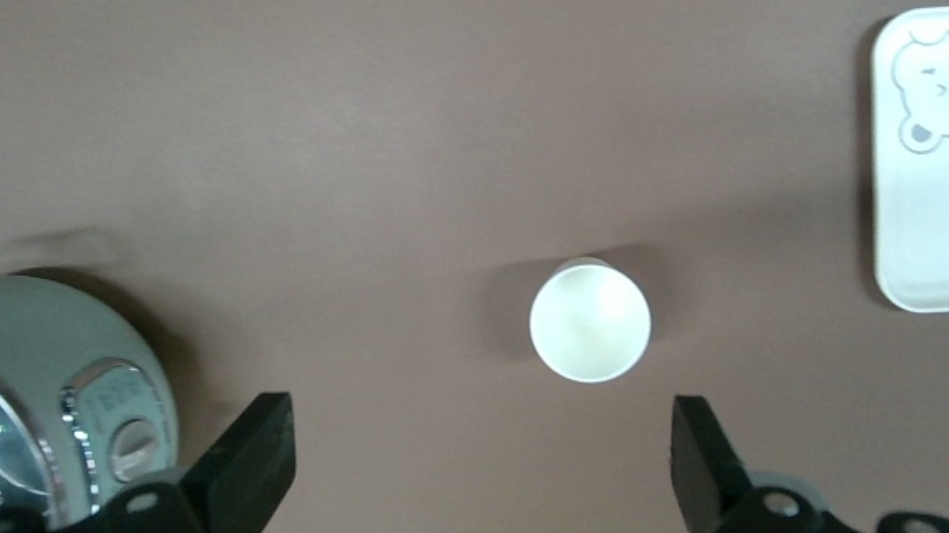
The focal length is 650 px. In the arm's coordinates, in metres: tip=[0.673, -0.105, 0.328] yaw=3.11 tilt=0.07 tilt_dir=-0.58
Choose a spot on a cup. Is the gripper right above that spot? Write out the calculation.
Cup: at (608, 344)
Going straight down, the gripper lands at: (534, 243)
Gap right in the image ≈ 0.051 m
Gap up in the image ≈ -0.063 m
Image right, in the arm's axes = (cos(yaw), sin(yaw)) = (cos(3.11), sin(3.11)) = (-1.000, 0.032)
Image up, in the arm's axes = (-sin(yaw), cos(yaw)) = (-0.032, -1.000)
Move = gap right × image right + gap up × image up = 0.051 × (-1.000, 0.032) + (-0.063) × (-0.032, -1.000) = (-0.049, 0.065) m
New position = tip + move = (0.673, -0.105) + (-0.049, 0.065) = (0.624, -0.040) m
Distance to move = √((-0.049)² + 0.065²) = 0.081 m
Lined up (within 0.02 m)? 0.081 ≥ 0.02, so no
